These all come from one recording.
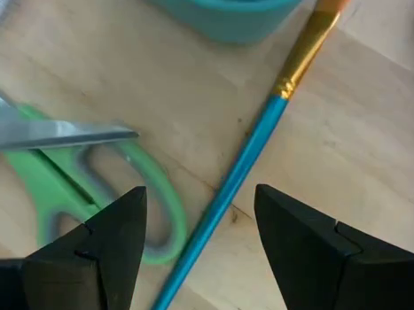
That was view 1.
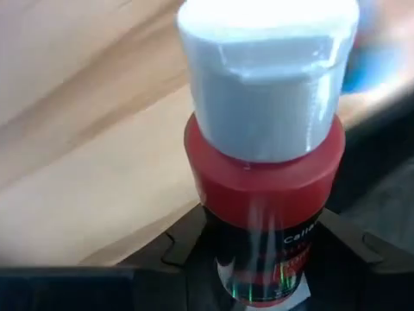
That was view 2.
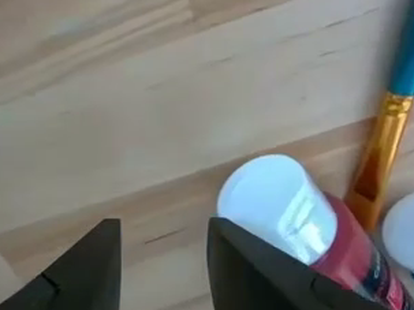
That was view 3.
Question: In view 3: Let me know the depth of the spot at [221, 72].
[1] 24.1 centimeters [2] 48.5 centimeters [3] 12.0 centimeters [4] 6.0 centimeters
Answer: [3] 12.0 centimeters

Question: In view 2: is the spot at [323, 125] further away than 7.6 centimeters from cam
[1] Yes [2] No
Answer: [2] No

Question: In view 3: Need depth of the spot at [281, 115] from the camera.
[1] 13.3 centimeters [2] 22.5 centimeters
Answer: [1] 13.3 centimeters

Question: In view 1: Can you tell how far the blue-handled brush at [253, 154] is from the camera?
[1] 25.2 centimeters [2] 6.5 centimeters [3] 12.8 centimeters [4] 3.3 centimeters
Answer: [3] 12.8 centimeters

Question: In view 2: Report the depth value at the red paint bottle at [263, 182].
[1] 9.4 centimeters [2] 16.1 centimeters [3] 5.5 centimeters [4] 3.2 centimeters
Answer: [3] 5.5 centimeters

